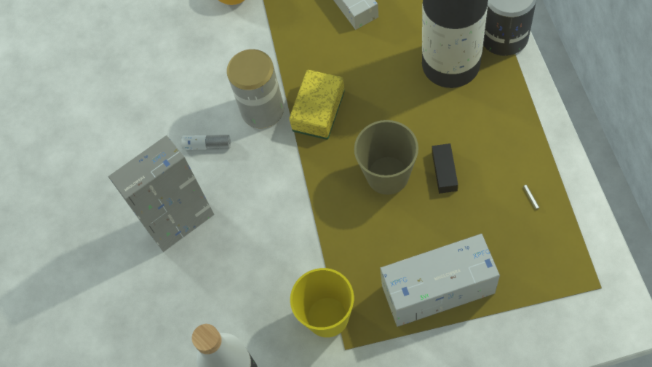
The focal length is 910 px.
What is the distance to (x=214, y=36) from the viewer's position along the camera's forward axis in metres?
1.444

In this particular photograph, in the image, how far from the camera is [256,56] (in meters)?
1.276

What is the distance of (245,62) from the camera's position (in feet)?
4.178

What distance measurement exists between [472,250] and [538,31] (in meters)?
1.321

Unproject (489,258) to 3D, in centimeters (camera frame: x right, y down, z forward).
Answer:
(20.9, 9.6, 117.0)

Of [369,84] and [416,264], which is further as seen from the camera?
[369,84]

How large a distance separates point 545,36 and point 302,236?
129.5 cm

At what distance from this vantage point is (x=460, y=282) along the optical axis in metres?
1.160

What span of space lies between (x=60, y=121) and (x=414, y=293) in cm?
62.1

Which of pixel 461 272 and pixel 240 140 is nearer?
pixel 461 272

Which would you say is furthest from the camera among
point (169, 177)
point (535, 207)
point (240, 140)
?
point (240, 140)

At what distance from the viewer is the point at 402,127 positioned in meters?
1.252

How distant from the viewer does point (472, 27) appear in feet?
4.037

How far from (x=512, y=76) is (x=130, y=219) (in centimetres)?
60.2

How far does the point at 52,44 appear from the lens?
1.466m

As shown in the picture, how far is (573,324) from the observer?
1.204 m

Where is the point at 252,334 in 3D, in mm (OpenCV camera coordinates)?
(-100, 204, 1237)
